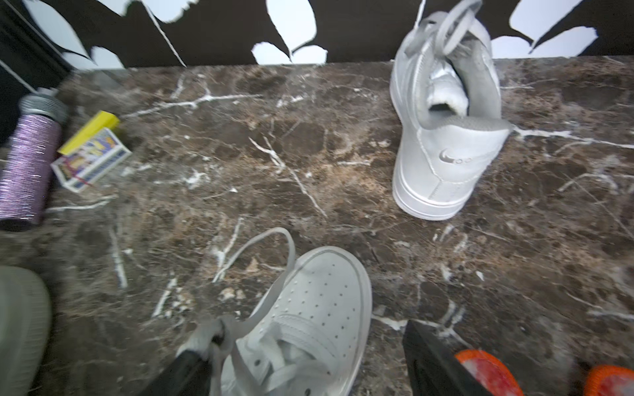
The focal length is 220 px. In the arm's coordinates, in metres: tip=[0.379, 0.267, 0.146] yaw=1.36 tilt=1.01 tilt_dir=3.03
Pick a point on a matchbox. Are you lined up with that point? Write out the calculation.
Matchbox: pixel (91, 159)
Going straight down, the gripper lands at: (335, 339)
Error right in the picture ≈ -0.347 m
Error up in the picture ≈ 0.210 m
Picture right, in the arm's axes = (cos(yaw), sin(yaw)) = (cos(1.36), sin(1.36)) = (0.209, 0.978)
Picture up, in the arm's axes = (-sin(yaw), cos(yaw)) = (-0.978, 0.209)
Move = error right × picture right + error up × picture up = -0.347 × (0.209, 0.978) + 0.210 × (-0.978, 0.209) = (-0.278, -0.295) m
Target = tip + move = (0.379, 0.267) + (-0.278, -0.295) = (0.101, -0.028) m
Distance to move = √((-0.278)² + (-0.295)²) = 0.405 m
Lined up (within 0.02 m)? 0.405 ≥ 0.02, so no
